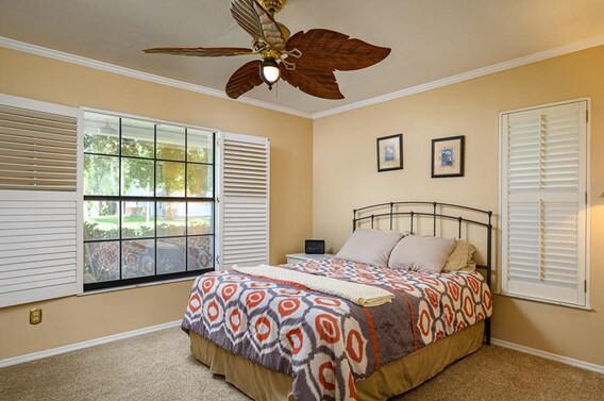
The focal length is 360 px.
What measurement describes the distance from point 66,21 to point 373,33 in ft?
7.30

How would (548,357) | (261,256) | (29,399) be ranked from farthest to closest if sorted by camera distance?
(261,256), (548,357), (29,399)

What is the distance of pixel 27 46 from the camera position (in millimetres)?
2938

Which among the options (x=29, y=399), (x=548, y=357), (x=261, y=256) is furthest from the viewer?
(x=261, y=256)

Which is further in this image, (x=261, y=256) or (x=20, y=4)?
(x=261, y=256)

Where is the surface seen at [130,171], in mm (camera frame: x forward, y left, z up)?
(3568, 1706, 284)

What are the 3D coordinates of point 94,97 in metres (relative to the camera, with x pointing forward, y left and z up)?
(3.28, 1.89, 0.94)

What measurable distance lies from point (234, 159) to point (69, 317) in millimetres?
2181

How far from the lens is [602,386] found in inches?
96.6

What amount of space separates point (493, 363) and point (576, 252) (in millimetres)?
1107

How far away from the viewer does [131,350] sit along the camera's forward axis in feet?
10.1

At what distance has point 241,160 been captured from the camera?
13.6ft

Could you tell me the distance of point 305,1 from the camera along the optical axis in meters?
2.27

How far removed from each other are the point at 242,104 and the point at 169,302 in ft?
7.86

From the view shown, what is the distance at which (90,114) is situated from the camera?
335 centimetres

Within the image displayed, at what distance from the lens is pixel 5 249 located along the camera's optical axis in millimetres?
2773

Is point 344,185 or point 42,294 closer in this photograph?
point 42,294

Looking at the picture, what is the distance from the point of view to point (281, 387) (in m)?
2.06

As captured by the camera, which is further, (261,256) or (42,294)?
(261,256)

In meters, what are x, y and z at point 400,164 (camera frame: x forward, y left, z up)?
(4.01, -1.11, 0.41)

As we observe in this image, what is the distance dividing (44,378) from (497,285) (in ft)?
12.4

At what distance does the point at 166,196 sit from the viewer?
12.4ft

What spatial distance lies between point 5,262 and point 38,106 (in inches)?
49.5
